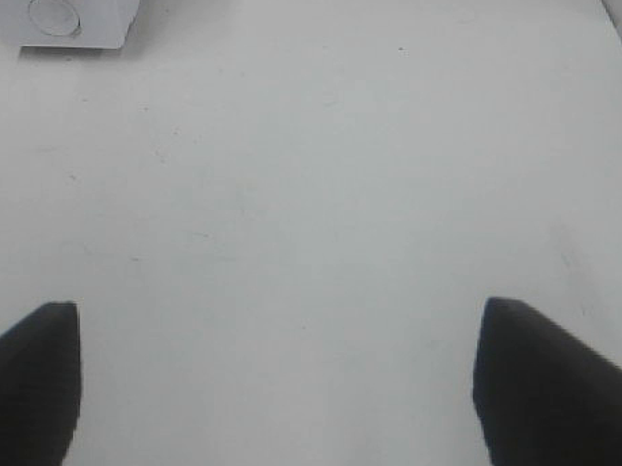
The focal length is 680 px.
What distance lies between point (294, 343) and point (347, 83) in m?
0.221

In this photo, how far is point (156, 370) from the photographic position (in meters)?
0.366

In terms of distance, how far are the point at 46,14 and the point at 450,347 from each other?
14.02 inches

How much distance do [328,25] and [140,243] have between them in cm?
25.6

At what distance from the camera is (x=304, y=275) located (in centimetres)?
40.5

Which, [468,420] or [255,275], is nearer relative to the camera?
[468,420]

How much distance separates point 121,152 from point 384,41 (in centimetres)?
23.2

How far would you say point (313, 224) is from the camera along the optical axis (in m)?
0.428

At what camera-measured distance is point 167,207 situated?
0.431m

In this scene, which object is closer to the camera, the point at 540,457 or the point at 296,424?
the point at 540,457

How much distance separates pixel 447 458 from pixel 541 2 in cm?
41.3

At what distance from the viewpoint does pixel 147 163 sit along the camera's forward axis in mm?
452

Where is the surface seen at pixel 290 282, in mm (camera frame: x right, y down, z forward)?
(-12, 29, 402)

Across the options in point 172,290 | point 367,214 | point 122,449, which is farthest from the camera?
point 367,214

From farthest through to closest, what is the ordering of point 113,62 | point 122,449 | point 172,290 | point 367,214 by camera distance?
point 113,62, point 367,214, point 172,290, point 122,449

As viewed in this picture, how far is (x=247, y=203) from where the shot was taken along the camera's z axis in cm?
43.5

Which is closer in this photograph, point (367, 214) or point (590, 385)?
point (590, 385)

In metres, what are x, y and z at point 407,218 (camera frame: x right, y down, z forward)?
(0.061, -0.009, 0.434)

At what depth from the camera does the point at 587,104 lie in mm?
508

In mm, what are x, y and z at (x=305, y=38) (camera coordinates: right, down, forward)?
(-4, -158, 540)

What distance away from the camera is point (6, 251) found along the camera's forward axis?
15.99 inches

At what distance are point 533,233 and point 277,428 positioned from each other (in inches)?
7.92

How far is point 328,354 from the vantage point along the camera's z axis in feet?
1.233
